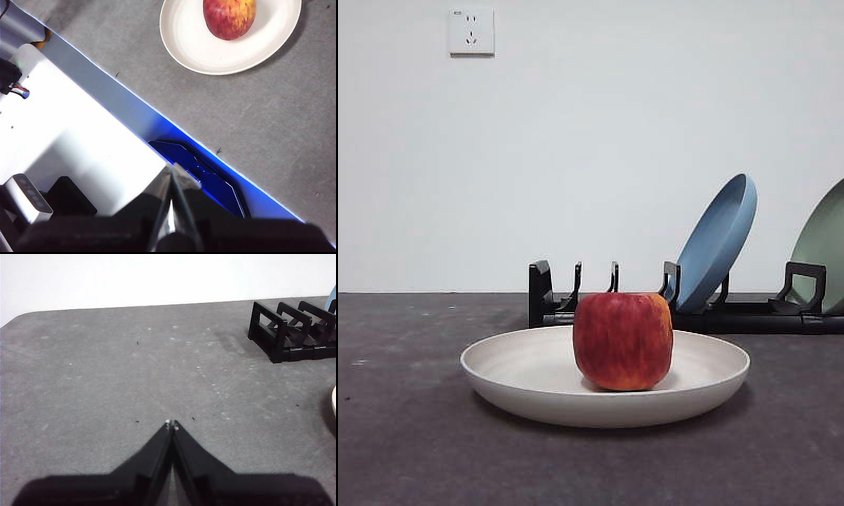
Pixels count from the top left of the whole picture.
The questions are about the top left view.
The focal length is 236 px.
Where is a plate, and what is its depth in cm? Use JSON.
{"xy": [194, 42], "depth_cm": 37.4}
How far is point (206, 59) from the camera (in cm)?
36.2
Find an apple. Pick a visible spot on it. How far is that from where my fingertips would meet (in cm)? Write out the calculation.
Where the fingertips would meet: at (171, 171), depth ≈ 13.4 cm
Apple: at (229, 17), depth ≈ 30.1 cm
Forward = object depth - fingertip depth = 30.1 - 13.4 = 16.7 cm
Right of the fingertips ≈ 7.3 cm
Down from the fingertips ≈ -16.2 cm
Distance = sqrt(forward^2 + right^2 + down^2) = sqrt(16.7^2 + 7.3^2 + (-16.2)^2) = 24.4 cm
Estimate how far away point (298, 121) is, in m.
0.305
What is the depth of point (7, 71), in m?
0.477
